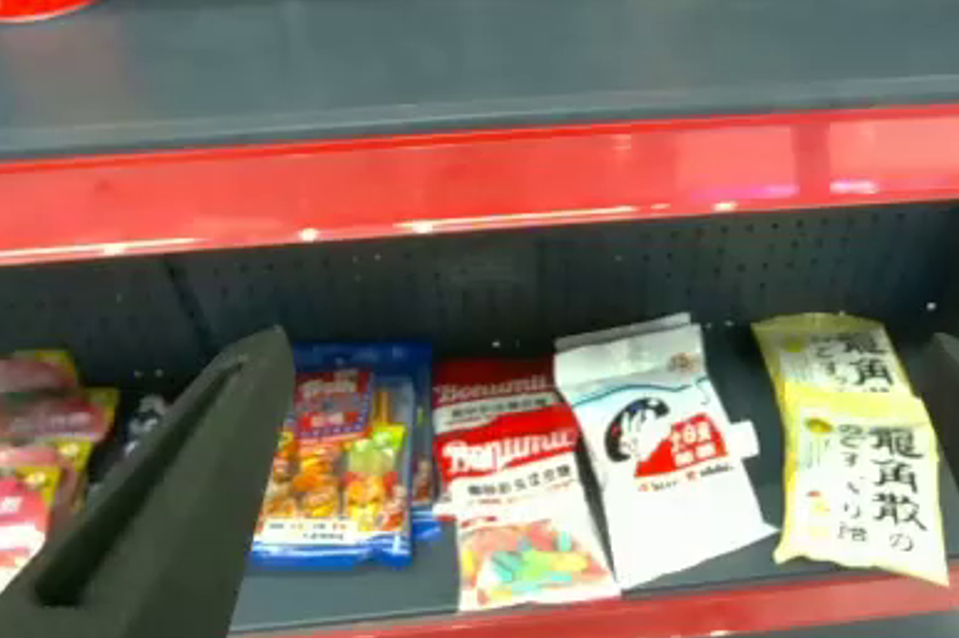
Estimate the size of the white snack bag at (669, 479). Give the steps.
Real size ~ 20.9 cm
Edge pixels: (621, 340), (698, 563)
Size in pixels = sqrt((698 - 621)**2 + (563 - 340)**2) = 236 px
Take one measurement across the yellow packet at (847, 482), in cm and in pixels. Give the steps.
Real size ~ 12.5 cm
Edge pixels: (787, 479), (938, 487)
Size in pixels = sqrt((938 - 787)**2 + (487 - 479)**2) = 151 px
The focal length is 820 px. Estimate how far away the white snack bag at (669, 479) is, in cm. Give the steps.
Distance from the camera = focal length * real size / size in pixels = 820 * 20.9 / 236 = 72.6 cm
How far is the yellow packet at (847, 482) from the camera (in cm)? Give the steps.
Distance from the camera = focal length * real size / size in pixels = 820 * 12.5 / 151 = 67.9 cm
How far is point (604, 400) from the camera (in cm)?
70.5
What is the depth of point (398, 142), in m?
0.33
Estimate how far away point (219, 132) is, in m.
0.32
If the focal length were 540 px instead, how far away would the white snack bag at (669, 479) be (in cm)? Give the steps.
Distance from the camera = focal length * real size / size in pixels = 540 * 20.9 / 236 = 47.8 cm
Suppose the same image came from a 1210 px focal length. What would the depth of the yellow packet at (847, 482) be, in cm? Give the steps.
Distance from the camera = focal length * real size / size in pixels = 1210 * 12.5 / 151 = 100.2 cm
